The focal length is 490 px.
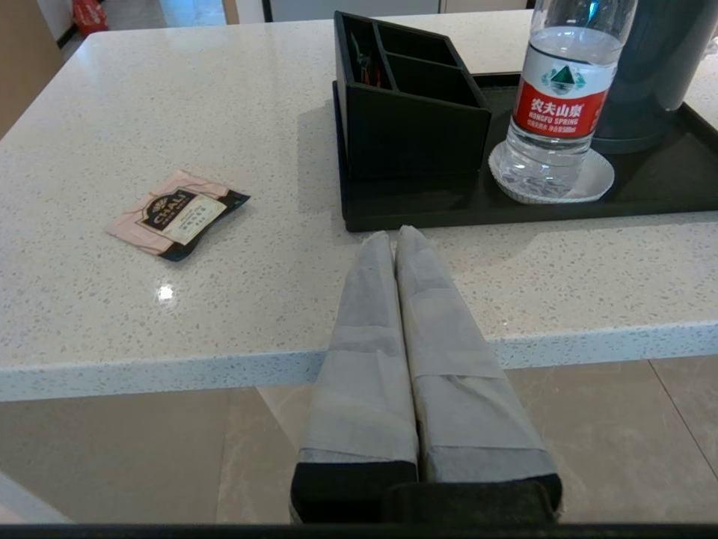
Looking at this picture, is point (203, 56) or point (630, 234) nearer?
point (630, 234)

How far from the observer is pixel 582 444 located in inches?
45.45

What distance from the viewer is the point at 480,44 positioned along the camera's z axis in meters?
0.659

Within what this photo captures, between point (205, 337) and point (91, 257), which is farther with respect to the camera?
point (91, 257)

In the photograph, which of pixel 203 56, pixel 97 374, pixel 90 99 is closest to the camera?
pixel 97 374

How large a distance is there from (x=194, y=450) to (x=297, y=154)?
70.0 centimetres

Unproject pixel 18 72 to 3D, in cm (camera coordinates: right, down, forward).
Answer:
(-172.0, -99.6, 244.0)

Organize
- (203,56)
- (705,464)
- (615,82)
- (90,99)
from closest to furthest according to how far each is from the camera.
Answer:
(615,82) → (90,99) → (203,56) → (705,464)

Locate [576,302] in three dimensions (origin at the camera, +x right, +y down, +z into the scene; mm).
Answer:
(149, 23, 337)

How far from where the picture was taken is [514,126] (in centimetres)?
39.4

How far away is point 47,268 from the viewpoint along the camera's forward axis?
1.210 ft

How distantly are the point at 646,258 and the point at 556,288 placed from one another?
0.262 feet

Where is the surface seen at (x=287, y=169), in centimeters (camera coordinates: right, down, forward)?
(-6.6, -9.3, 45.7)

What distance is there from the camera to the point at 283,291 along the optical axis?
0.347 m

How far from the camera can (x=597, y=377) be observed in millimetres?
1276

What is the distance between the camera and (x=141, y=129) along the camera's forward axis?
1.706 feet

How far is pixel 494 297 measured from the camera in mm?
342

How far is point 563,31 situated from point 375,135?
15.1 centimetres

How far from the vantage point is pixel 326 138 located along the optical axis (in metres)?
0.498

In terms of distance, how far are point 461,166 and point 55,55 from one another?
319.9cm

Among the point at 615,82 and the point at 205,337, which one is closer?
the point at 205,337

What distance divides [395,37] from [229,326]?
34.6cm

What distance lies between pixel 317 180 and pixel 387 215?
100mm
